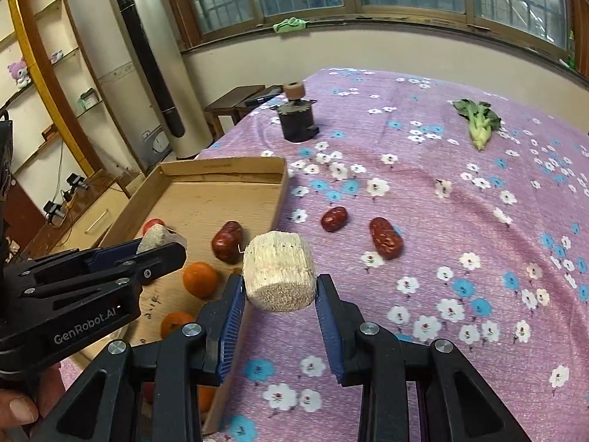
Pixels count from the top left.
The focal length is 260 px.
**After a top-bottom mirror of this image, would the part of the purple floral cloth at (484, 269) sit in the left or right half?
[a] right [b] left**
a

**Would cropping away the left half of this picture keep the part of the purple floral cloth at (484, 269) in view?
[a] yes [b] no**
a

**Is the right half of the image free of the part of the tray at (196, 196)?
[a] no [b] yes**
b

